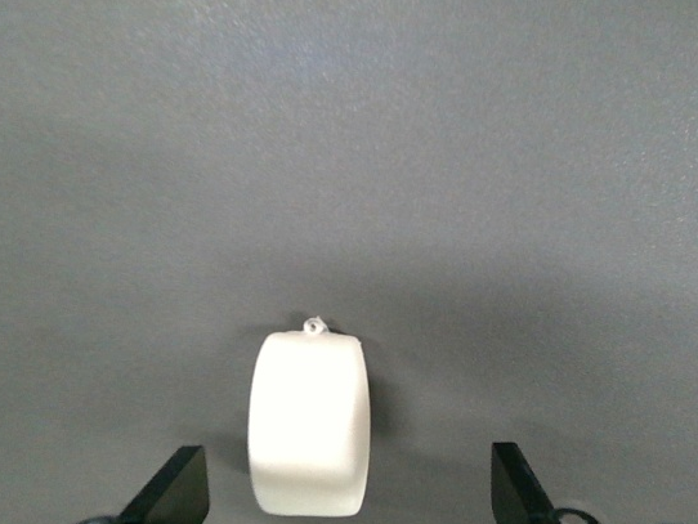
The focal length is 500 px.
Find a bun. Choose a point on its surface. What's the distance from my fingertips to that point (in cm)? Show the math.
Where the fingertips would meet: pixel (351, 477), depth ≈ 16.4 cm
Bun: pixel (309, 422), depth ≈ 15.1 cm
Forward = object depth - fingertip depth = 15.1 - 16.4 = -1.3 cm
Right of the fingertips ≈ -1.2 cm
Down from the fingertips ≈ -2.2 cm
Total distance = √(forward² + right² + down²) = √((-1.3)² + (-1.2)² + (-2.2)²) = 2.8 cm
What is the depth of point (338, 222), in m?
0.17
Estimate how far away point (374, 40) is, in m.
0.16
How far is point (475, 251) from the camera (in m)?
0.18
